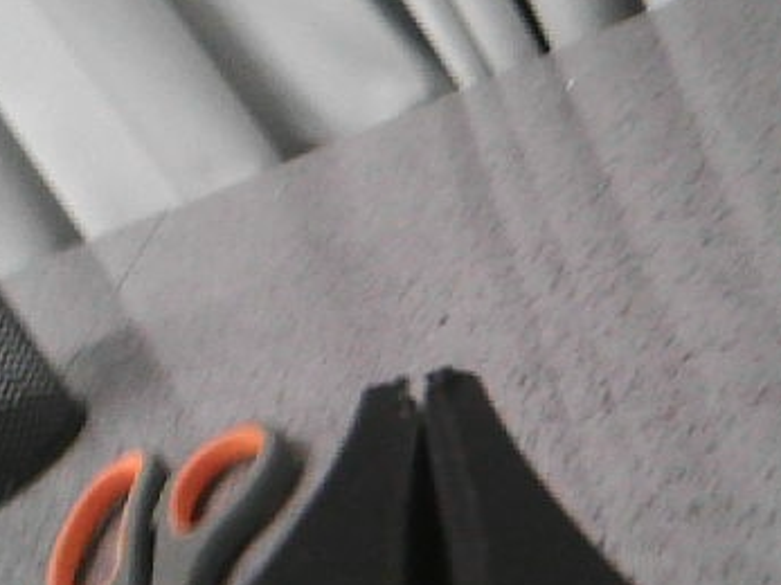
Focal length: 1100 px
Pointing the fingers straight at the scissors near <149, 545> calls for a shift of 8 cm to the left and 14 cm down.
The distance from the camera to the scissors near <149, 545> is 32 cm.
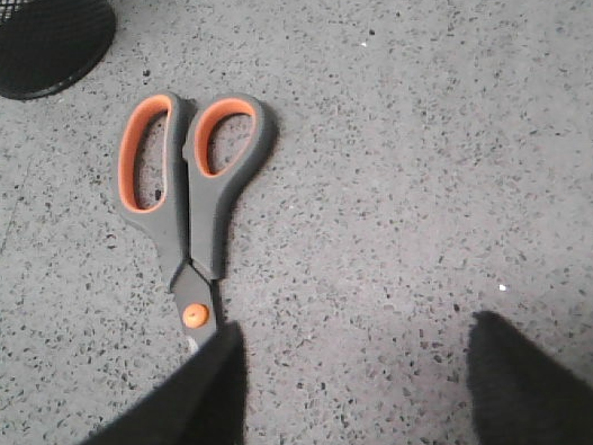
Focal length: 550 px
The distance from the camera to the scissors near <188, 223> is 25 cm.
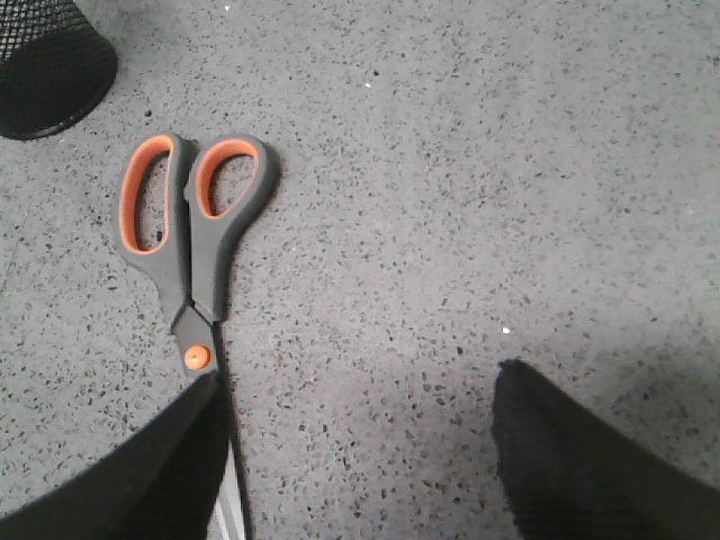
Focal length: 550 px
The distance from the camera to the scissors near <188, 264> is 25 cm.
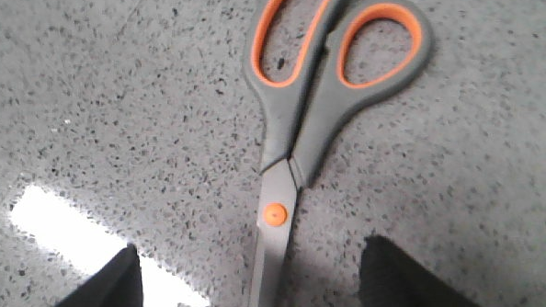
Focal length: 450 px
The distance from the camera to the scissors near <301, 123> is 20 cm.
